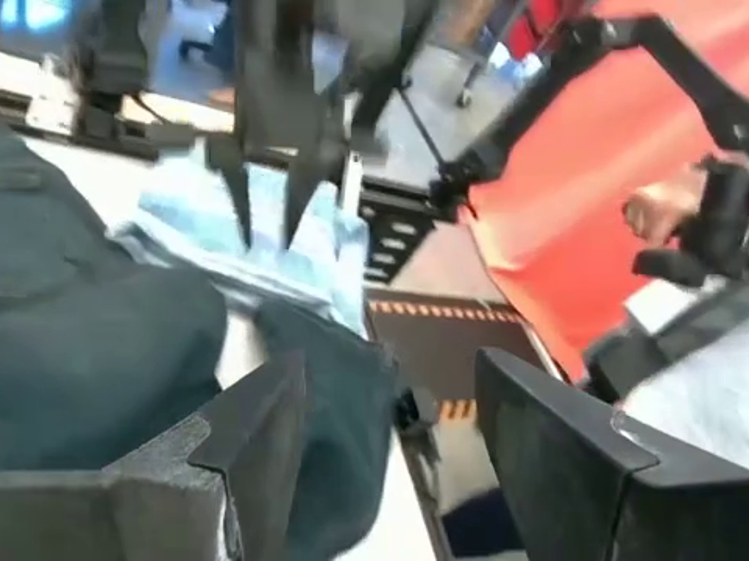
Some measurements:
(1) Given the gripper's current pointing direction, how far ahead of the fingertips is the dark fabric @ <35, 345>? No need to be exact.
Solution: I'd say 27 cm.
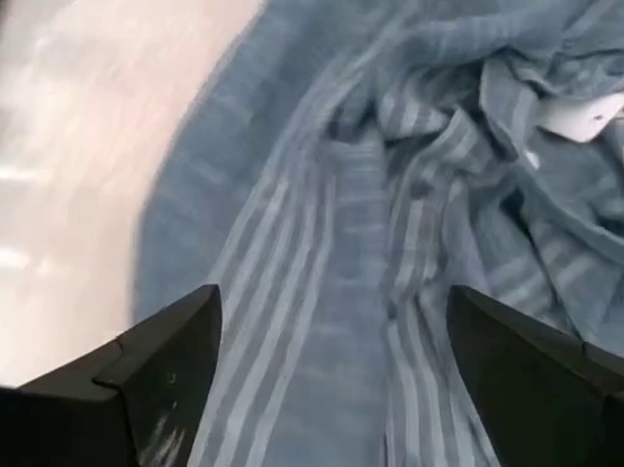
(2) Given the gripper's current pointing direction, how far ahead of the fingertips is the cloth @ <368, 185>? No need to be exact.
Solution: I'd say 18 cm.
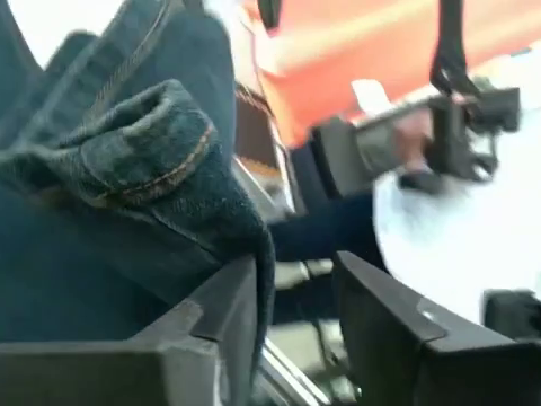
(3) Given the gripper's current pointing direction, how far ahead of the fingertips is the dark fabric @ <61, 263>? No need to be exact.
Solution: I'd say 10 cm.
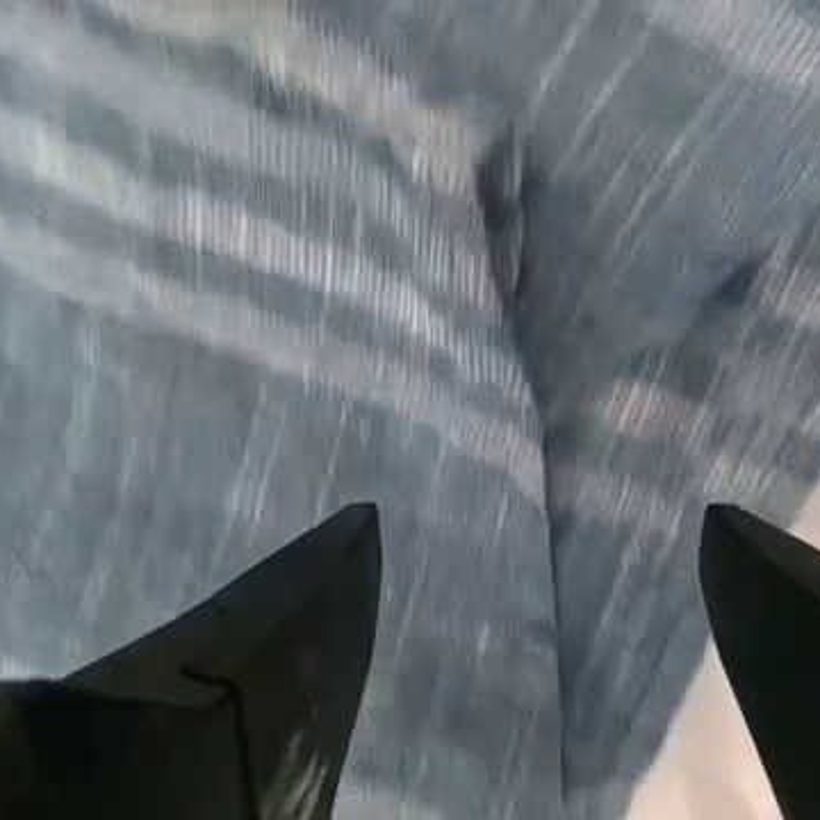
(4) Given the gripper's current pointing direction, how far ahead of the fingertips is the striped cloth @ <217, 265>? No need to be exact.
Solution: I'd say 5 cm.
